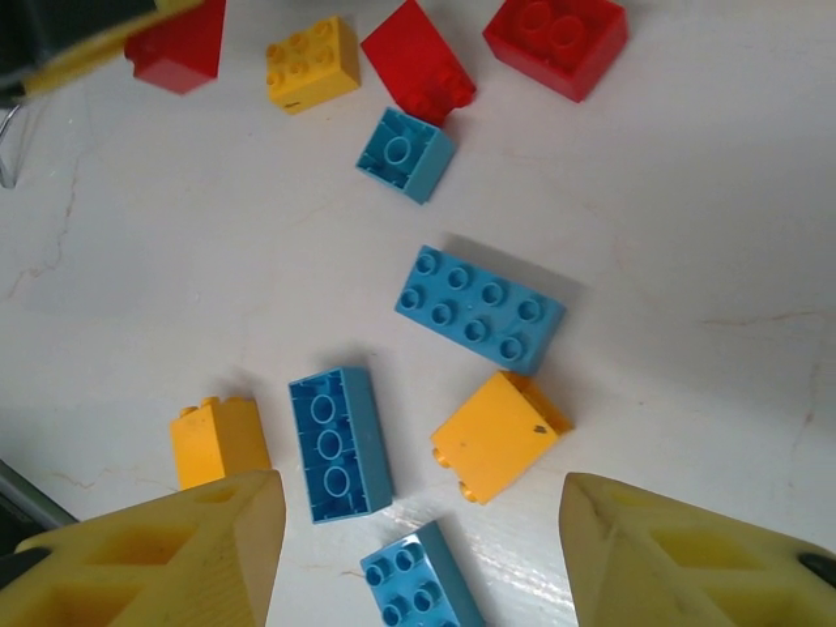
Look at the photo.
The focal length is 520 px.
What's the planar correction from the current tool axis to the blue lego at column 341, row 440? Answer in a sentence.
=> The sideways and vertical offset from the gripper's axis to the blue lego at column 341, row 440 is 0.035 m to the left and 0.078 m down.
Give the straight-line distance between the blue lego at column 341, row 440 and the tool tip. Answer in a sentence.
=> The fingertips are 0.136 m from the blue lego at column 341, row 440.
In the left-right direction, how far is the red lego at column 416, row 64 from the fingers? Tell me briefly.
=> Maybe 0.003 m to the left.
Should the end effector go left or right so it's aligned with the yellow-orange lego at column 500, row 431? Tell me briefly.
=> Right, that's it.
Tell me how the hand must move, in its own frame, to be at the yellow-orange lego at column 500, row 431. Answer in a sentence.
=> The fingertips will meet the yellow-orange lego at column 500, row 431 after a gripper-frame move of 0.028 m to the right, 0.048 m down and 0.076 m forward.
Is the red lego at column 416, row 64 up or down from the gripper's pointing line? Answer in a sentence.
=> In the gripper's own frame, the vertical direction toward the red lego at column 416, row 64 is up.
